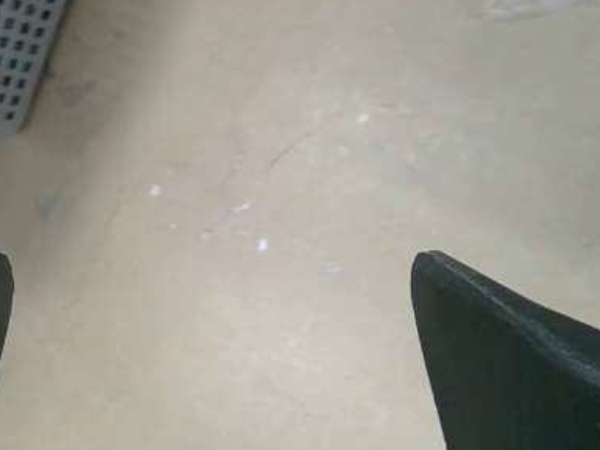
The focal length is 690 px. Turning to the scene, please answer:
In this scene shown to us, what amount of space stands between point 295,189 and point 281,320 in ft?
0.201

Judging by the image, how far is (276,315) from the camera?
0.324 metres

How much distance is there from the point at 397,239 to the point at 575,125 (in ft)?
0.268

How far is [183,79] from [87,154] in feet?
0.250

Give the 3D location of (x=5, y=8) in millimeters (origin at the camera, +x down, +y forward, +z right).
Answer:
(-111, 331, -151)

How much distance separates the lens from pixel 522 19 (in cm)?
27.9

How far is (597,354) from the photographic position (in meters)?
0.094

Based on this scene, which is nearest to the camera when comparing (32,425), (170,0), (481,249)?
(481,249)

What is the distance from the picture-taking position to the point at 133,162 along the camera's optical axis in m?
0.365

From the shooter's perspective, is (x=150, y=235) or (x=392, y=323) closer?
(x=392, y=323)

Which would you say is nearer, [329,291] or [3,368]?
[329,291]

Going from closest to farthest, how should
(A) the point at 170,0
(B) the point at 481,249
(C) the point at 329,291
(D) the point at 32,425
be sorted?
1. (B) the point at 481,249
2. (C) the point at 329,291
3. (A) the point at 170,0
4. (D) the point at 32,425

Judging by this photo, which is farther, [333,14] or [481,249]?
[333,14]

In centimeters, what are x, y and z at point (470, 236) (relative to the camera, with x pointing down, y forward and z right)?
(0.4, 28.6, 6.7)

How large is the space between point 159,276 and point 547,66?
0.678 ft

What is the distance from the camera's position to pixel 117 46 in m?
0.373

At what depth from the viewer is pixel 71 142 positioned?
0.387m

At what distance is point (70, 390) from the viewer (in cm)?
38.2

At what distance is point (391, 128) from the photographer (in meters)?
0.302

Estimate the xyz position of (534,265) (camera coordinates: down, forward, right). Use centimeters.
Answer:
(1.5, 27.5, 8.9)

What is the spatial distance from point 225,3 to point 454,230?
16.1cm

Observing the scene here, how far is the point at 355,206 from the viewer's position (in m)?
0.308

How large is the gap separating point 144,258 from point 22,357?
112 millimetres
